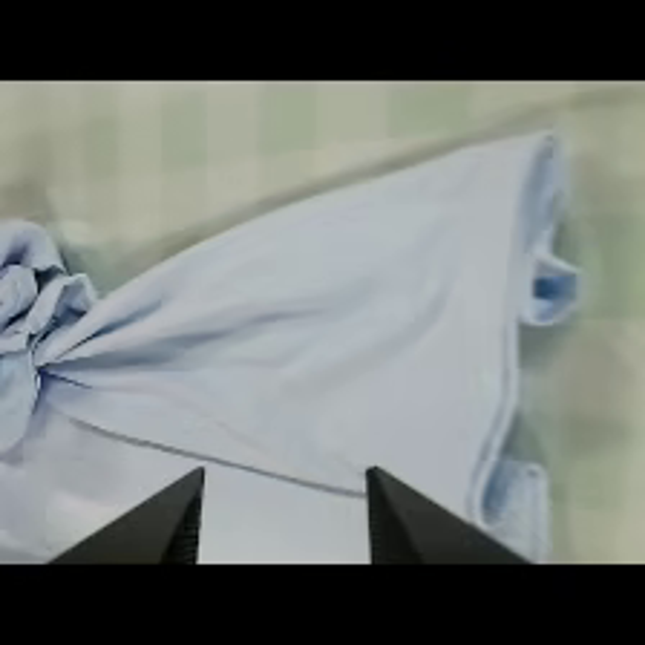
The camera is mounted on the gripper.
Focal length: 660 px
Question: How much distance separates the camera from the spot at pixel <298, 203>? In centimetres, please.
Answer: 34.0

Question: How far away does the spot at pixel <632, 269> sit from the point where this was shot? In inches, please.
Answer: 9.8

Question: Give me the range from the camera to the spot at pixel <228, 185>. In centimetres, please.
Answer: 36.8

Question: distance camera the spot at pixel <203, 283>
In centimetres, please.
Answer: 38.5

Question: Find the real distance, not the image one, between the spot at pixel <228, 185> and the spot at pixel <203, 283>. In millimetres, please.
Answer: 58

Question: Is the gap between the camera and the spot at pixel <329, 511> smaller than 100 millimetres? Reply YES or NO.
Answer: NO

